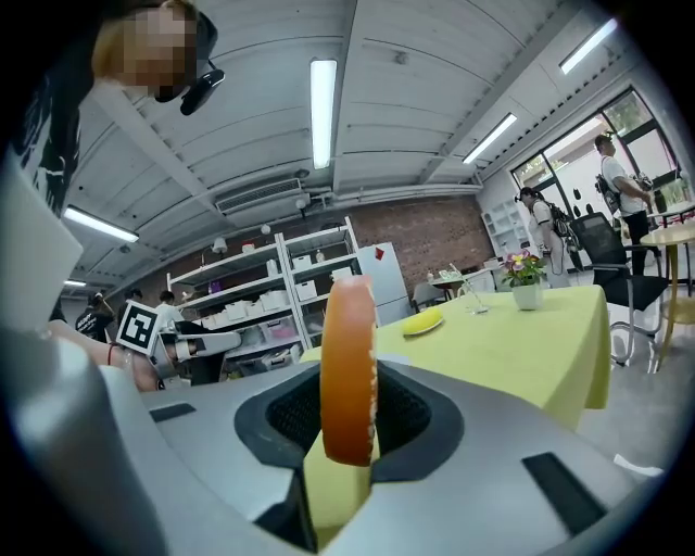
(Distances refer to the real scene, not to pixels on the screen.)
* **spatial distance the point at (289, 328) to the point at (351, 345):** 7 feet.
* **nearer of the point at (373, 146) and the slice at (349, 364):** The slice at (349, 364).
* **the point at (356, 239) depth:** 10 feet.
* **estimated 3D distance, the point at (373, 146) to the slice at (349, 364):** 9 feet.
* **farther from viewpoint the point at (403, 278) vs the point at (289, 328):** The point at (403, 278).
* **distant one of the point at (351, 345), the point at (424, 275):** The point at (424, 275).
